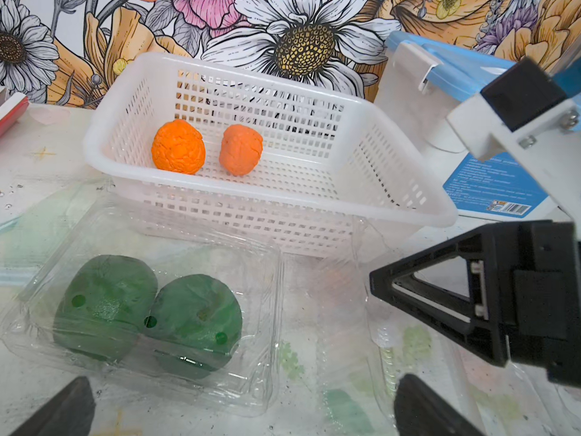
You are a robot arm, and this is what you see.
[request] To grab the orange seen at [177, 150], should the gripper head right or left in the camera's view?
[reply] Left
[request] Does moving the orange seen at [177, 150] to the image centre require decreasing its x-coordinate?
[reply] No
